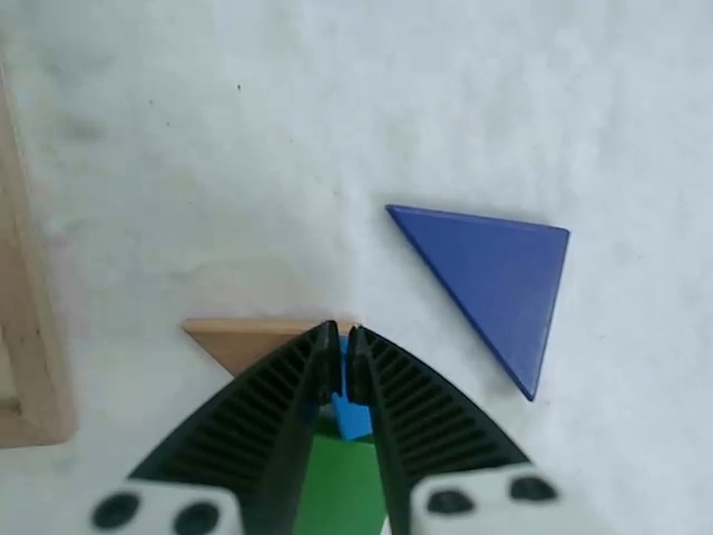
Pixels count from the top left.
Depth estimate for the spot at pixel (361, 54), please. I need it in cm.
~12.4 centimeters.
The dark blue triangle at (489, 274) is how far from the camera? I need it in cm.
~12.8 centimeters.
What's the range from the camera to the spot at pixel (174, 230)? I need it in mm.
~133 millimeters.
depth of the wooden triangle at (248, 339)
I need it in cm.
~13.7 centimeters.
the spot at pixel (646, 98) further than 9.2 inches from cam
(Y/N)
N.
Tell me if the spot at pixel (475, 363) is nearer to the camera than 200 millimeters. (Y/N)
Y.
